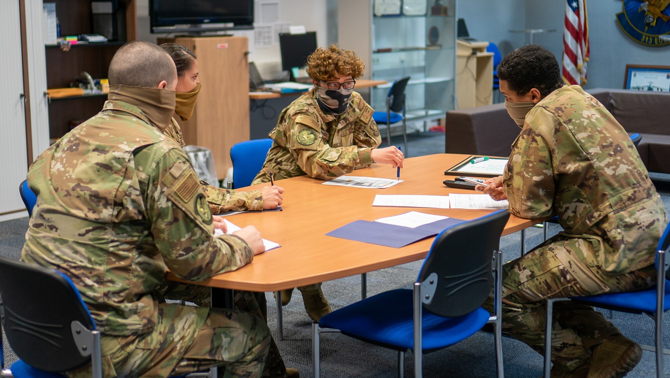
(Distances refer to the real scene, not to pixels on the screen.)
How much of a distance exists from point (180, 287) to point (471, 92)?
6.65 meters

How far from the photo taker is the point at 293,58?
249 inches

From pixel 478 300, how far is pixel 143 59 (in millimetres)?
1142

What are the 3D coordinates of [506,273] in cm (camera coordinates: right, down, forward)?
(58, 29, 227)

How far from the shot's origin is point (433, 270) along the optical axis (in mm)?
1745

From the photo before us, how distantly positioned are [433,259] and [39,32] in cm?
383

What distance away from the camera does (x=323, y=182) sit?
275 centimetres

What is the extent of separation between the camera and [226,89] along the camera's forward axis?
545cm

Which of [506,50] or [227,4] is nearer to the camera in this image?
[227,4]

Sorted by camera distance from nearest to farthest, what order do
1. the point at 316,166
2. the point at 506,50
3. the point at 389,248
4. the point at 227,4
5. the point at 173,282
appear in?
the point at 389,248, the point at 173,282, the point at 316,166, the point at 227,4, the point at 506,50

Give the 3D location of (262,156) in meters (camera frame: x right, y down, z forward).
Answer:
(-0.35, -0.15, 3.18)

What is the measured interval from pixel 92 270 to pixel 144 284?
14 cm

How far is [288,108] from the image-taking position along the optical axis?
2.88 meters

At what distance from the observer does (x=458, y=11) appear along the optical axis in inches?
339

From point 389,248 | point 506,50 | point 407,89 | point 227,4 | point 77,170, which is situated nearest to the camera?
point 77,170

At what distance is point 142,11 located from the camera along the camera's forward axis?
549cm

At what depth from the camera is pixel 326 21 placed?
7.08 meters

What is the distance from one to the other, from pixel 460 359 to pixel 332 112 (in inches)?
45.6

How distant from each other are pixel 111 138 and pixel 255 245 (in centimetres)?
48

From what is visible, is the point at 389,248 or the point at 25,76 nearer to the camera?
the point at 389,248

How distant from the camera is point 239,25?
576 cm

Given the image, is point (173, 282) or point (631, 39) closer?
point (173, 282)

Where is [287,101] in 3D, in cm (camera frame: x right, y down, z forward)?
(-48, -87, 663)
